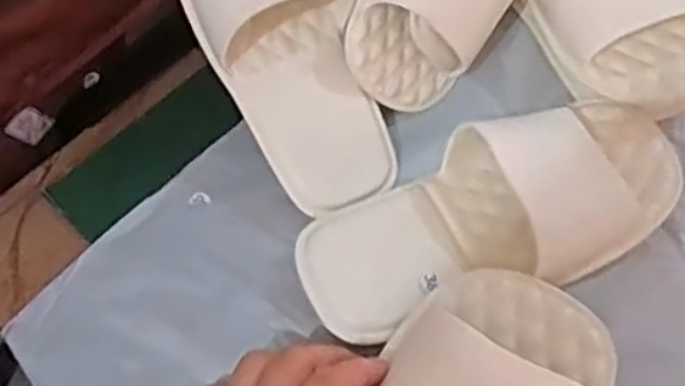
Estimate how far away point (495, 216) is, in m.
0.428
